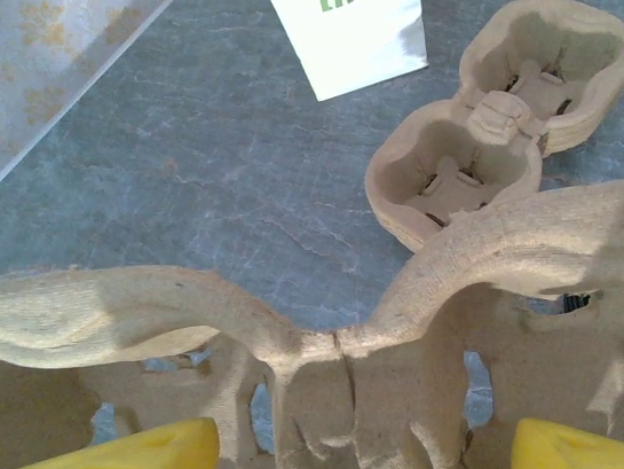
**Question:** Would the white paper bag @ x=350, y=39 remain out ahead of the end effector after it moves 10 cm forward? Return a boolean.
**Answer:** true

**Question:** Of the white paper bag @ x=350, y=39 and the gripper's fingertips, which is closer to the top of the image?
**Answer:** the white paper bag @ x=350, y=39

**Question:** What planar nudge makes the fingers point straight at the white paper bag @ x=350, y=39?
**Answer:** 1.2 cm to the left, 8.4 cm up

